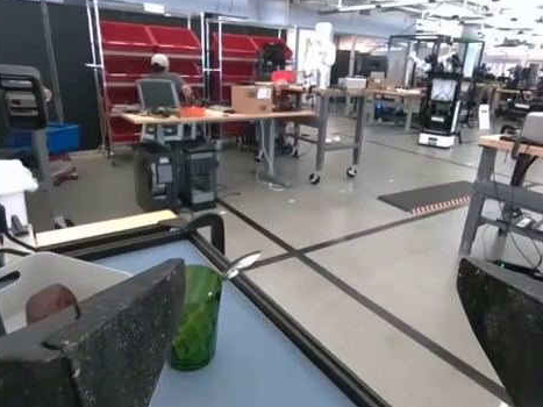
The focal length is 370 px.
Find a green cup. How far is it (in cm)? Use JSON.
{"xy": [193, 344], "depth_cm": 45.2}
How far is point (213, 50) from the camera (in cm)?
422.8
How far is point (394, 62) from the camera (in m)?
5.087
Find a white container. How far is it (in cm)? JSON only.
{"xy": [45, 269], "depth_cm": 55.4}
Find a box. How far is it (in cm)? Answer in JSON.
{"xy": [250, 97], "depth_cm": 329.5}
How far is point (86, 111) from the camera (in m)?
3.944
